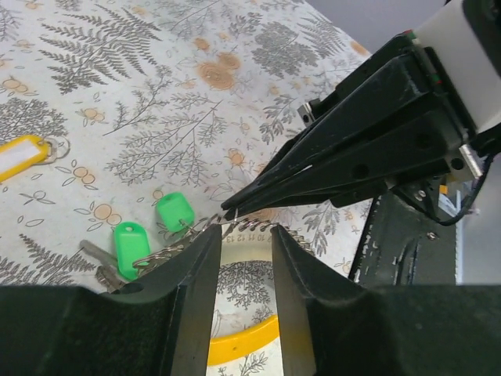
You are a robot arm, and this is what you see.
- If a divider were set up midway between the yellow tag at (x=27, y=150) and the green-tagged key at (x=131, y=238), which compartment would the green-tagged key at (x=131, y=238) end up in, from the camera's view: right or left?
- Right
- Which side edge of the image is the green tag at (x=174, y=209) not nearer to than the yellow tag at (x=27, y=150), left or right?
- Left
